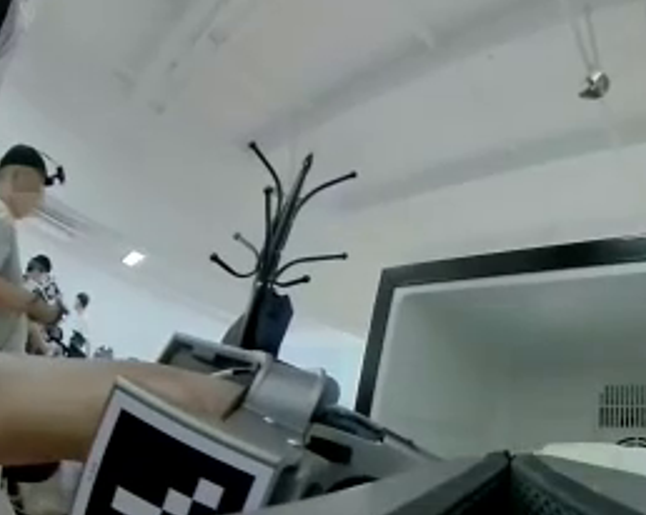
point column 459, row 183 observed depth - 459.5 centimetres
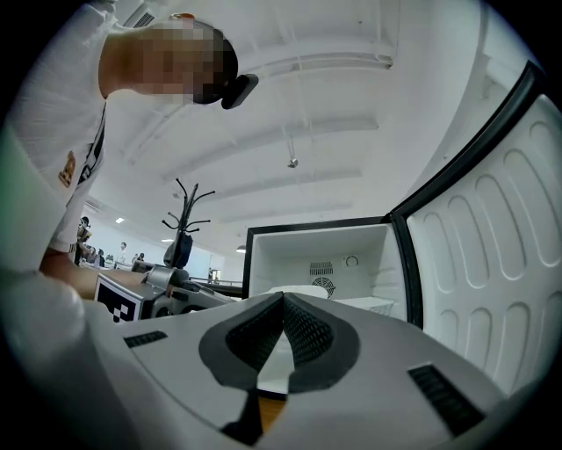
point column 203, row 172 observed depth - 366.2 centimetres
